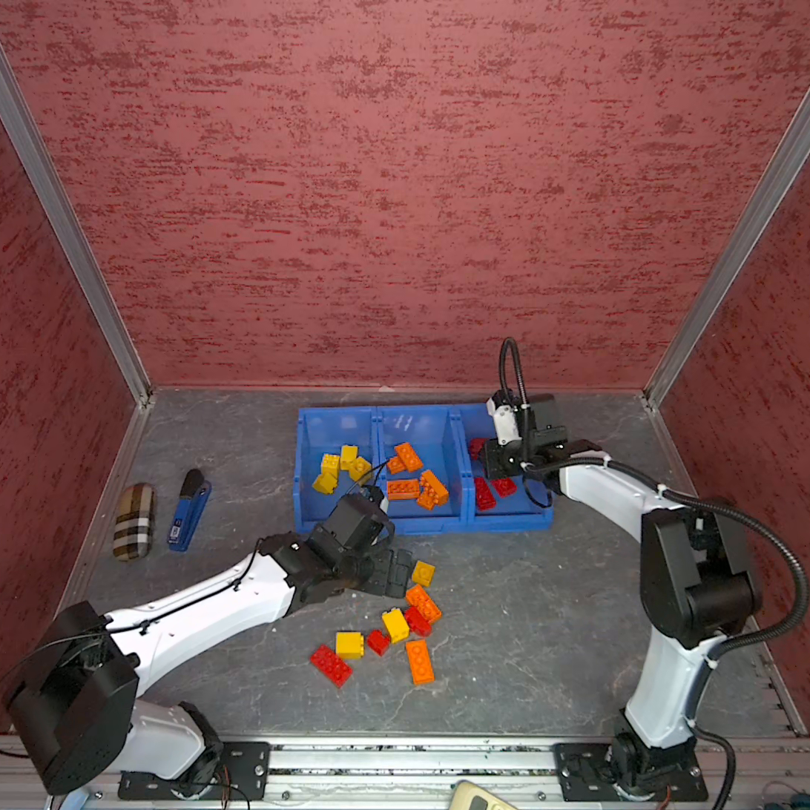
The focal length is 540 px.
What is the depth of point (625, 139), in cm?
84.1
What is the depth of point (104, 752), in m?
0.452
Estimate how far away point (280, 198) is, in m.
0.916
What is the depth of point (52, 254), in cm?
94.4
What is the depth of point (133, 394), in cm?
125.5
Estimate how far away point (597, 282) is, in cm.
104.3
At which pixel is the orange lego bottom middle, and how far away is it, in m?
(419, 656), 0.857 m
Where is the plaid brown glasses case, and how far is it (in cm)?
(136, 506), 100.1 cm
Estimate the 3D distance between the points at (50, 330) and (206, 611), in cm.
69.6
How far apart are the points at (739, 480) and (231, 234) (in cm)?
103.3
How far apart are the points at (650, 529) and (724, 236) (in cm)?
72.7
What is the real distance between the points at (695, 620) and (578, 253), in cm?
71.1
